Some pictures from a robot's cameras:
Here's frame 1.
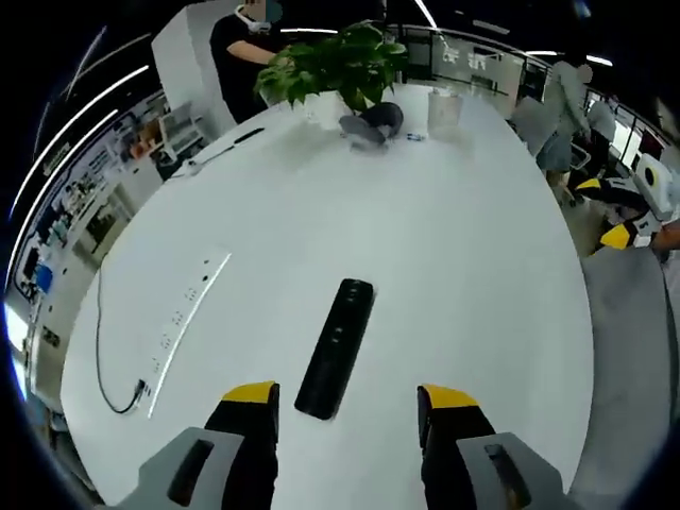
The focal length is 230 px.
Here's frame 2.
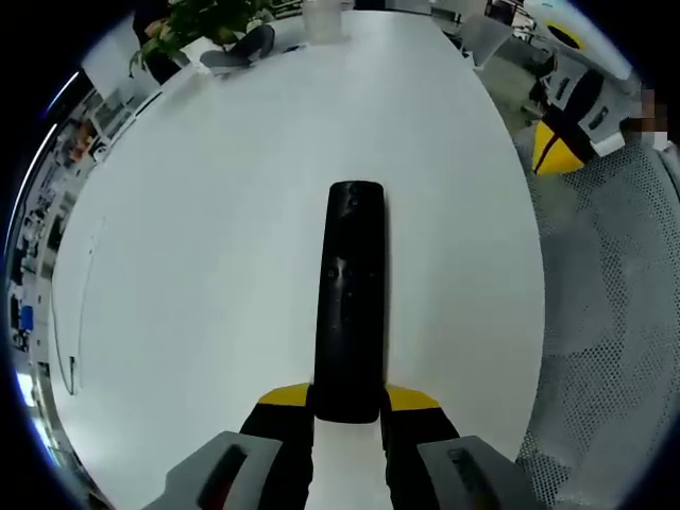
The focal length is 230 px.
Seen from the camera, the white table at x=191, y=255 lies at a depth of 6 inches.
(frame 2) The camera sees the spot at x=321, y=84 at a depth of 8 inches.
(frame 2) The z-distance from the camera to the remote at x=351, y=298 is 5 inches.
